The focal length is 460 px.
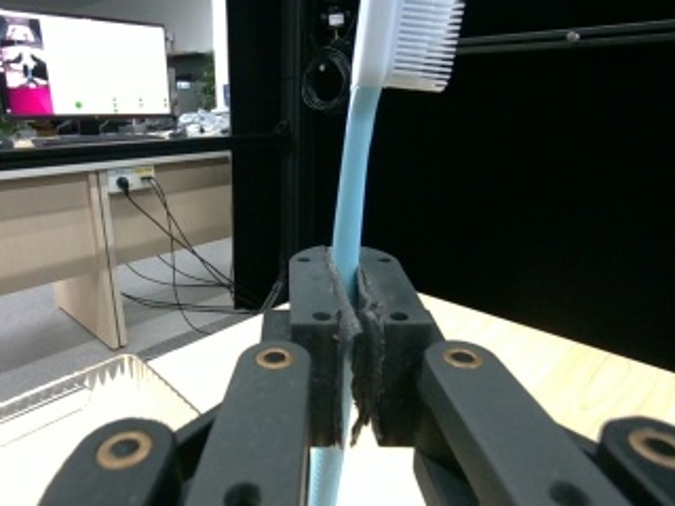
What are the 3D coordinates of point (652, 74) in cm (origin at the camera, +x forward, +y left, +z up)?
(92.2, -60.4, 34.3)

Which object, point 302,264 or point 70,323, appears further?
point 70,323

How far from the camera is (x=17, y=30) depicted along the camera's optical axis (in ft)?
4.363

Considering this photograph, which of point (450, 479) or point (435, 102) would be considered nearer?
point (450, 479)

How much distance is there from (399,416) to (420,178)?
1.213m

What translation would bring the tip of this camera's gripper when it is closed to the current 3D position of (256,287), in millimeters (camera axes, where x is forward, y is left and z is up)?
(1428, 279, -111)

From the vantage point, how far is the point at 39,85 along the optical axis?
1.415 metres

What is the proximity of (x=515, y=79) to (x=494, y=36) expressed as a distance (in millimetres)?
105

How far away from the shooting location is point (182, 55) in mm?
4300

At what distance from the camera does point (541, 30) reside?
3.327 ft

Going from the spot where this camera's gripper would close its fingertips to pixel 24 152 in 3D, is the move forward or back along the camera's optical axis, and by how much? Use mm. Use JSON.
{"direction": "forward", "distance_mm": 737}

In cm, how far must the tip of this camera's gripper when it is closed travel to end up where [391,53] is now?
5.3

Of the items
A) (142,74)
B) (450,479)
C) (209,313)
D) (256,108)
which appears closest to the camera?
(450,479)

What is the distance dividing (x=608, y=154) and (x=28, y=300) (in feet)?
7.187

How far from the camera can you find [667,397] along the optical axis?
43.0 cm

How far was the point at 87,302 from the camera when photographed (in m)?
1.641

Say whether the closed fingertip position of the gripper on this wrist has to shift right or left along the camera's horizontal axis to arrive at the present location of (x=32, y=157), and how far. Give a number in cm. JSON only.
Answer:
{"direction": "left", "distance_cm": 61.1}

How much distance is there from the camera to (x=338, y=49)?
4.064 ft

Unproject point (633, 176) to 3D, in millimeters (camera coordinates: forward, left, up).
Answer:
(977, -602, 157)

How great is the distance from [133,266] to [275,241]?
1.070 m

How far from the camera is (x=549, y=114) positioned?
1041 millimetres

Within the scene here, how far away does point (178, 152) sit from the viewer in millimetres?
1117

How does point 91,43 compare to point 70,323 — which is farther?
point 70,323

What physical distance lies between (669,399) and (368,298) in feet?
1.503

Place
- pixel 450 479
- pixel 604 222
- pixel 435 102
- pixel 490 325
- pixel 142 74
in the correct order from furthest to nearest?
1. pixel 142 74
2. pixel 435 102
3. pixel 604 222
4. pixel 490 325
5. pixel 450 479

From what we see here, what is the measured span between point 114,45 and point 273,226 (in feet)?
2.832

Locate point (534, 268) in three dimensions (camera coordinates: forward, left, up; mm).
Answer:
(1139, -472, -38)
